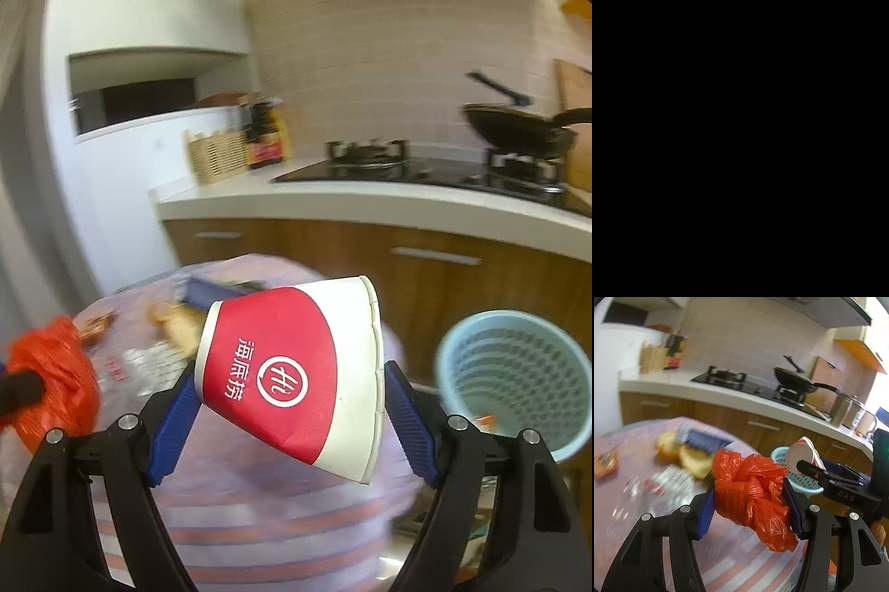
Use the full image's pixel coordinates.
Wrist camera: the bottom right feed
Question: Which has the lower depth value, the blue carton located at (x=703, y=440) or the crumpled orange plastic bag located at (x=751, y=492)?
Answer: crumpled orange plastic bag

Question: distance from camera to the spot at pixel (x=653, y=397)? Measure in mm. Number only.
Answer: 470

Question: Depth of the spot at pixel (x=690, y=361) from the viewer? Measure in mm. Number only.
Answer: 878

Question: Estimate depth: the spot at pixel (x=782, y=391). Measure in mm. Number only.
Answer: 818

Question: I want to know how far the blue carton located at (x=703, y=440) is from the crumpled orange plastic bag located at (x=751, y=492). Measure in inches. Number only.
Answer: 8.8

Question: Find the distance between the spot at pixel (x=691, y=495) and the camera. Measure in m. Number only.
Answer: 0.244

